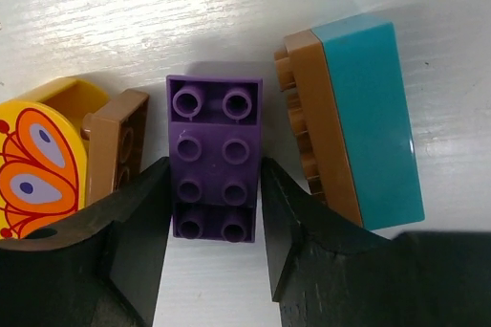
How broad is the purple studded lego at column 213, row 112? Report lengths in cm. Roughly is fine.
3 cm
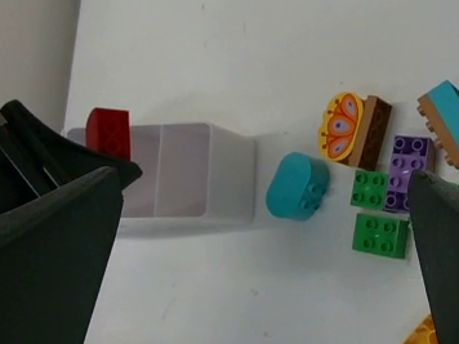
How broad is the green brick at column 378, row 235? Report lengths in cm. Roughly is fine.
3 cm
